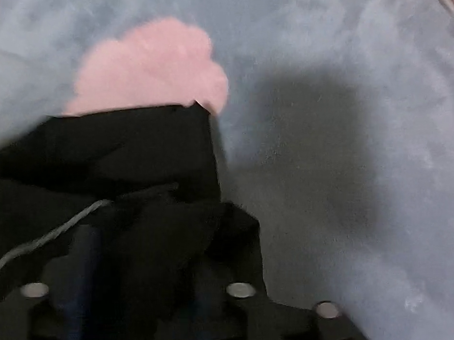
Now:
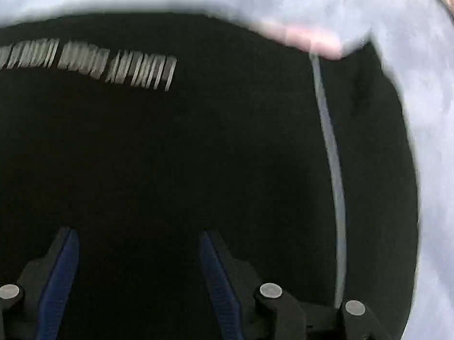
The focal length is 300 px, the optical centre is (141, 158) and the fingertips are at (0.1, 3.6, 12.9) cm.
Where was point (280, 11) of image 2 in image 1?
[117, 15]
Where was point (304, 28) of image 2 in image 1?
[142, 27]
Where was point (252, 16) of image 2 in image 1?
[94, 42]
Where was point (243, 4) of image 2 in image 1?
[85, 32]
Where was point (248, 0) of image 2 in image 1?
[85, 22]
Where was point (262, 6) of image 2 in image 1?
[99, 22]
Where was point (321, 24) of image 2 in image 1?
[160, 8]
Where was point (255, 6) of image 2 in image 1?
[93, 28]
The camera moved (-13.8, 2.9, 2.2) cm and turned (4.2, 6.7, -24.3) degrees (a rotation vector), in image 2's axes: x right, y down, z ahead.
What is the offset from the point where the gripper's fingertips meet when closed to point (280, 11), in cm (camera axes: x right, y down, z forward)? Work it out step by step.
Same point in image 1: (117, 15)
Lens distortion: too large to triangulate
Estimated depth ≈ 25.3 cm
Right of the camera ≈ 14.1 cm
Down from the camera ≈ -14.9 cm
Offset = (right, down, depth) - fingertips = (14.1, -14.9, 25.3) - (0.1, 3.6, 12.9) = (14.0, -18.5, 12.4) cm
Would closing now pinch that exact spot? no
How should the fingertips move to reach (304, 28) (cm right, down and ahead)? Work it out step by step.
Same point in image 1: (142, 27)
Lens distortion: too large to triangulate
Estimated depth ≈ 23.9 cm
Right of the camera ≈ 15.8 cm
Down from the camera ≈ -12.6 cm
Offset = (right, down, depth) - fingertips = (15.8, -12.6, 23.9) - (0.1, 3.6, 12.9) = (15.7, -16.2, 11.0) cm
Would closing now pinch that exact spot? no
